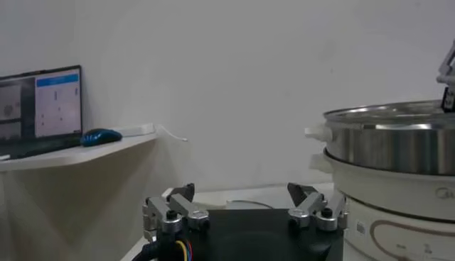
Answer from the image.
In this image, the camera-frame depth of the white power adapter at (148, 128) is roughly sixty-five centimetres.
